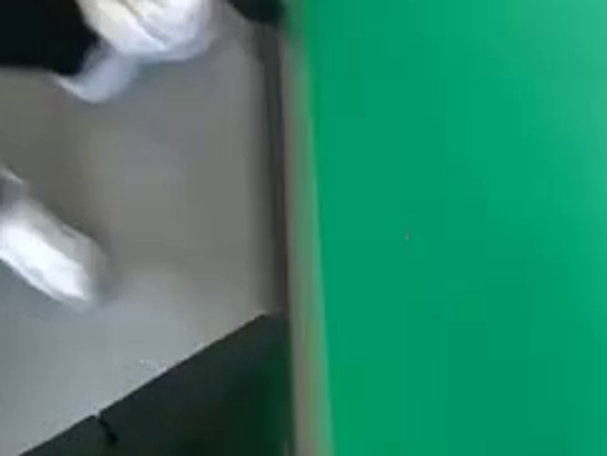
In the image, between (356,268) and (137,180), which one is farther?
(137,180)

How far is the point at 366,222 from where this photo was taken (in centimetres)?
41.3

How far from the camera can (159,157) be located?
1.265m

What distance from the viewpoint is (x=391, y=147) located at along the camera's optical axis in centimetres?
41.4

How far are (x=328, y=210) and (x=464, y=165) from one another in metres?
0.073

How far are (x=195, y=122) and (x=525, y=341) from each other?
36.65 inches

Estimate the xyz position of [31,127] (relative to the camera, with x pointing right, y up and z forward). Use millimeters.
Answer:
(-415, 157, 1324)

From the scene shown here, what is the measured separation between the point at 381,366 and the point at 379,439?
0.117ft

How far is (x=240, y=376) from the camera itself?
0.086 m

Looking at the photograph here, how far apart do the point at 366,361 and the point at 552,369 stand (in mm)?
92

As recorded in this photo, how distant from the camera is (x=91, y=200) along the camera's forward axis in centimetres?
128.9

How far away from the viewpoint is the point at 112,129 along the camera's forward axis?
1288mm

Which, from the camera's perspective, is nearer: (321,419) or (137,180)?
(321,419)

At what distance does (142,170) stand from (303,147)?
88.0cm

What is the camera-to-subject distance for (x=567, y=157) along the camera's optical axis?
15.31 inches

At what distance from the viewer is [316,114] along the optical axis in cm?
42.6

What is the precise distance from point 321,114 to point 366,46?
4.3 cm

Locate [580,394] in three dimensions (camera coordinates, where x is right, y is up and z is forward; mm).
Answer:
(133, -80, 376)

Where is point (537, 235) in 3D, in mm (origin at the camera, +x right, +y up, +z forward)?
(116, -4, 390)

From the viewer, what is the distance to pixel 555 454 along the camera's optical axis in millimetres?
377
